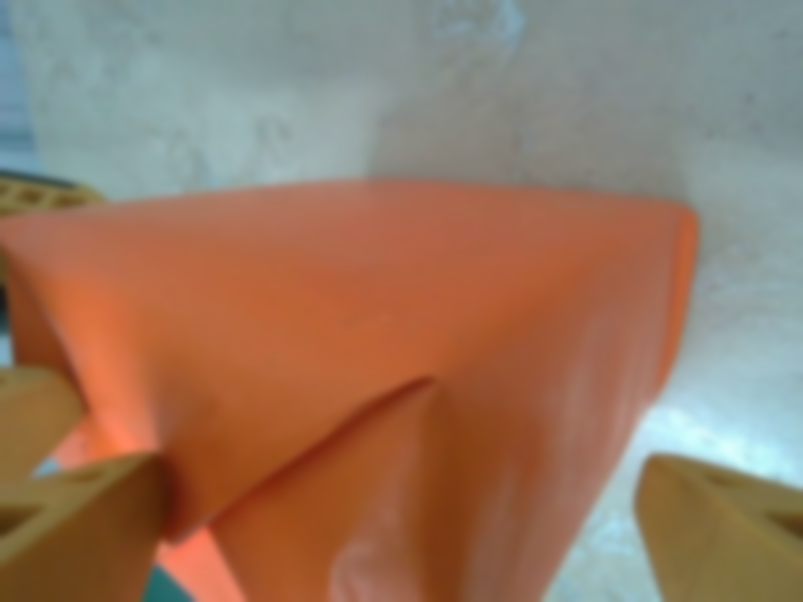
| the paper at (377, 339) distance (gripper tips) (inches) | 1.5 |
